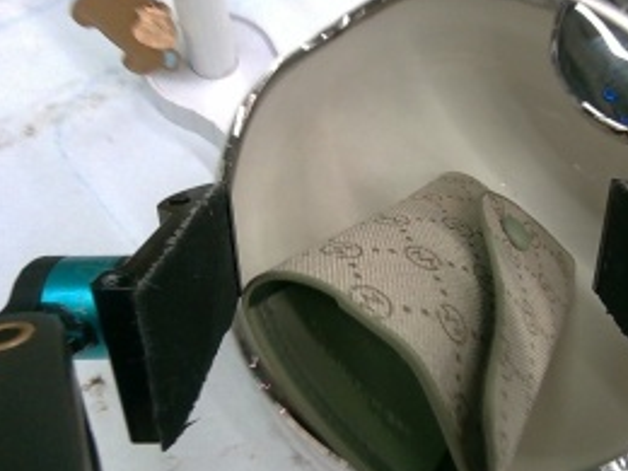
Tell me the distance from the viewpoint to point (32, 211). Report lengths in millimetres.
Depth: 221 millimetres.
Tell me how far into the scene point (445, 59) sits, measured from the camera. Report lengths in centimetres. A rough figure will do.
I'd estimate 15 centimetres.
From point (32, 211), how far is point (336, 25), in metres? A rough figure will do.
Roughly 0.15 metres.
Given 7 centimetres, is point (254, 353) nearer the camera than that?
Nope
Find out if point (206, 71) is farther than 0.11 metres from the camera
Yep
